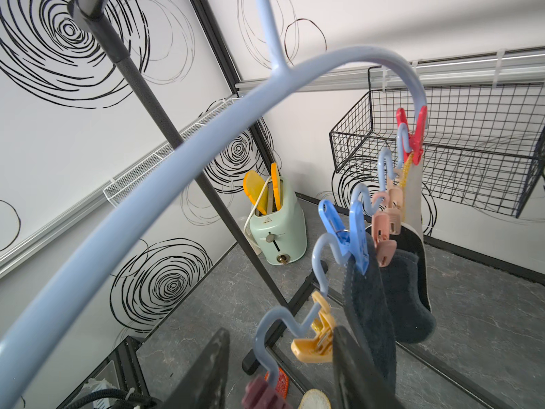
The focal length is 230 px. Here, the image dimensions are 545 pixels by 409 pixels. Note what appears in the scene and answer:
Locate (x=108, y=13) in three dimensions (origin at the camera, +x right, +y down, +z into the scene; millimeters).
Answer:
(-376, -410, 539)

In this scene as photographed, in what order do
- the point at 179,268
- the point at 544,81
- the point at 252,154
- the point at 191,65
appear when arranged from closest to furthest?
1. the point at 544,81
2. the point at 191,65
3. the point at 179,268
4. the point at 252,154

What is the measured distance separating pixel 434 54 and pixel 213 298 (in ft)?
2.531

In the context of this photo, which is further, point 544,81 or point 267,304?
point 267,304

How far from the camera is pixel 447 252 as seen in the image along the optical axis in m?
0.543

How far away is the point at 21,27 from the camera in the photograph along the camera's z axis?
18.34 inches

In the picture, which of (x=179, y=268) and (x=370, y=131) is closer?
(x=370, y=131)

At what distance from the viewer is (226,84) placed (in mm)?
756

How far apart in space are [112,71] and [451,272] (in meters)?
0.918

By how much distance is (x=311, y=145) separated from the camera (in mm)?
740

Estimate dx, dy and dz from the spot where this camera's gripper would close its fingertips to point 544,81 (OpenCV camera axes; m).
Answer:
(0.351, -0.200, 0.188)

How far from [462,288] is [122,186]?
83.0 centimetres

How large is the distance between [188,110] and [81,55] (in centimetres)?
25.0

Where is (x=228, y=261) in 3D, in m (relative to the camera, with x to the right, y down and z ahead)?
(-0.156, 0.188, 0.816)

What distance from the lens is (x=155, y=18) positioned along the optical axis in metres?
0.595

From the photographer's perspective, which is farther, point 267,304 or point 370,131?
point 267,304

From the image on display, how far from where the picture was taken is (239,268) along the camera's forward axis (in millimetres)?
774

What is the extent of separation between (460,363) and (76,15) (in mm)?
707

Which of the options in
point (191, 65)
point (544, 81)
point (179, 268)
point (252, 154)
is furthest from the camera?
point (252, 154)

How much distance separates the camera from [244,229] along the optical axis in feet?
2.271

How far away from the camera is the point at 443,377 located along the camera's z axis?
15.79 inches

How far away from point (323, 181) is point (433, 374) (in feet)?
1.816

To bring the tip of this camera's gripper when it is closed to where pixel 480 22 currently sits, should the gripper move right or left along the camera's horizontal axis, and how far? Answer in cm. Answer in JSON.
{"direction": "right", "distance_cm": 28.9}

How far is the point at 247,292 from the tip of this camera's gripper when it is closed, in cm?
63.3

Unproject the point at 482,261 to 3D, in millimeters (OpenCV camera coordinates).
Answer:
(487, 124, 510)

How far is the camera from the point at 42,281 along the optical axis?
579 mm

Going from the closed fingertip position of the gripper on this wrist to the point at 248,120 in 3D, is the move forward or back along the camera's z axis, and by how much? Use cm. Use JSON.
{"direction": "back", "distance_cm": 2.3}
